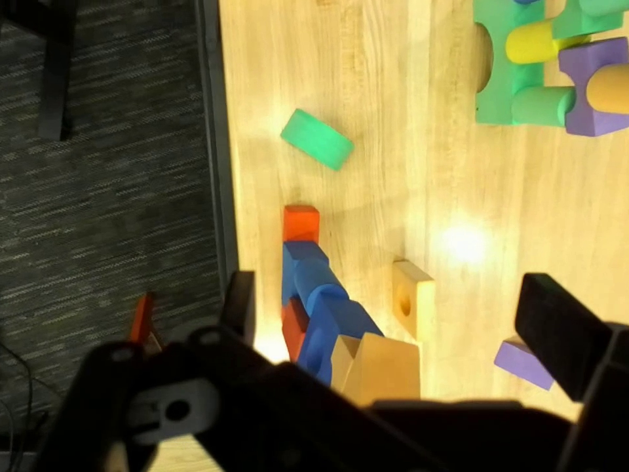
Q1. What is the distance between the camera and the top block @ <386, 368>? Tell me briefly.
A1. The range from the camera to the top block @ <386, 368> is 11.0 inches.

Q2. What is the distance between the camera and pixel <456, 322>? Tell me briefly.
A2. The range from the camera to pixel <456, 322> is 26.2 inches.

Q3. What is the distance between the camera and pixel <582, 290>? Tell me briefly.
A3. The range from the camera to pixel <582, 290> is 27.3 inches.

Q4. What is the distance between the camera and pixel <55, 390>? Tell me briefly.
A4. The range from the camera to pixel <55, 390> is 59.8 inches.

